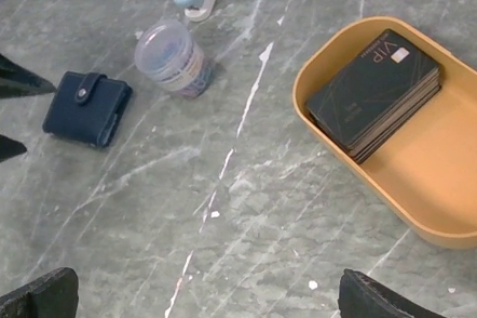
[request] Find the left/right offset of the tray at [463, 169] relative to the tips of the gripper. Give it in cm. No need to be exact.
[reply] 17 cm to the right or so.
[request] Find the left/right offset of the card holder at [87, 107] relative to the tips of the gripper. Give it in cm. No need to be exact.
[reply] 15 cm to the left or so.
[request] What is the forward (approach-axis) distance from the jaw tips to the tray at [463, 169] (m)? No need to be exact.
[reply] Looks like 0.16 m.
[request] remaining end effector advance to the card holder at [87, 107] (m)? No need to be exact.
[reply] The card holder at [87, 107]: 0.35 m.
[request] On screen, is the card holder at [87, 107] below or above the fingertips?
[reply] In the photo, the card holder at [87, 107] is above the fingertips.
